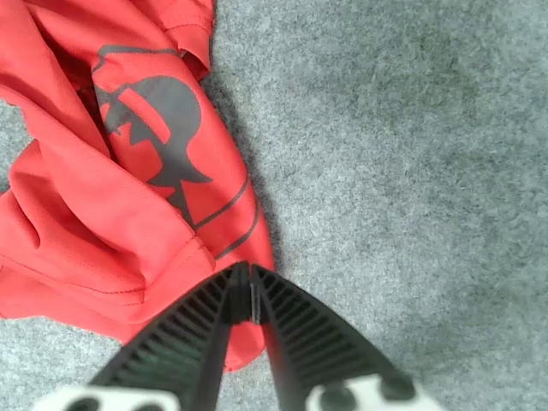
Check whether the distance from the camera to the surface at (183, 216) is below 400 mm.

Yep.

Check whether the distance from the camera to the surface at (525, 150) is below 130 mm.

Nope.

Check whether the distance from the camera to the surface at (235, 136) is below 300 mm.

Yep.

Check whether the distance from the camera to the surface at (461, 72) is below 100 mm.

Nope.

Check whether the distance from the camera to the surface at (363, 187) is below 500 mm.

Yep.

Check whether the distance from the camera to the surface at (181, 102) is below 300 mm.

Yep.

